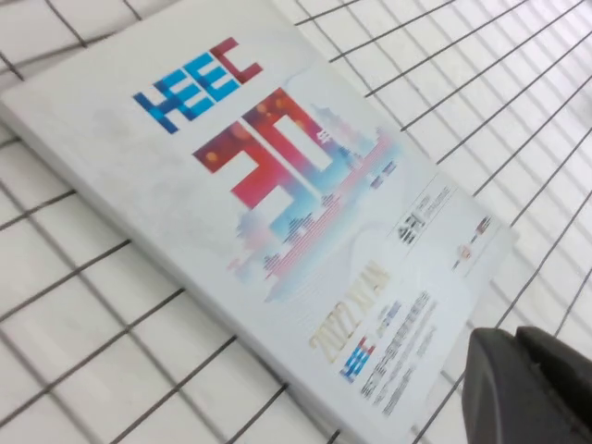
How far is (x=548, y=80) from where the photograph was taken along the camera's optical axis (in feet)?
2.161

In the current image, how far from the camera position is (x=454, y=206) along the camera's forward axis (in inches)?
18.16

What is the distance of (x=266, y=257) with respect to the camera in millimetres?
361

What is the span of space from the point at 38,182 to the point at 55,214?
22mm

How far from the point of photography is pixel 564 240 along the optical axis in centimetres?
52.7

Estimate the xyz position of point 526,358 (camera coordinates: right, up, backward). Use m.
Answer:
(0.040, -0.022, -0.095)

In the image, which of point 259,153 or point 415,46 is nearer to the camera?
point 259,153

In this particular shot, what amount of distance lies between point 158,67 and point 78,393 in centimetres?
22.2

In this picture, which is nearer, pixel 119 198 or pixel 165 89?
pixel 119 198

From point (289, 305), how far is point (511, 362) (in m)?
0.262

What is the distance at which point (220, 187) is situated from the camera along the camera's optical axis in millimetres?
369

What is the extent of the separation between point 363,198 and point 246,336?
0.478ft

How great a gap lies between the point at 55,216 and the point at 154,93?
10.9 centimetres

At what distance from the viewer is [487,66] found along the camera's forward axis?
0.612 meters

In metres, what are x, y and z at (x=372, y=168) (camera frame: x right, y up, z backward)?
(0.063, 0.048, -0.440)

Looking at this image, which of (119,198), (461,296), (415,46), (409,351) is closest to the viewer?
(119,198)

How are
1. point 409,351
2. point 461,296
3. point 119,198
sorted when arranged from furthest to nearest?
point 461,296 → point 409,351 → point 119,198

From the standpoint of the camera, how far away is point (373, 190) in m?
0.430

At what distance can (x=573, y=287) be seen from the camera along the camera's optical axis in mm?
500

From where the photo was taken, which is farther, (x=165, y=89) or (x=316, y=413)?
(x=165, y=89)

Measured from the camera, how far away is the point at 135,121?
1.191 feet

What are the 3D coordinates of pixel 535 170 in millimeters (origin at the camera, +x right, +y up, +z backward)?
(241, 58, -560)

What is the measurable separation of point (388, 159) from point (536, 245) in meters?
0.167
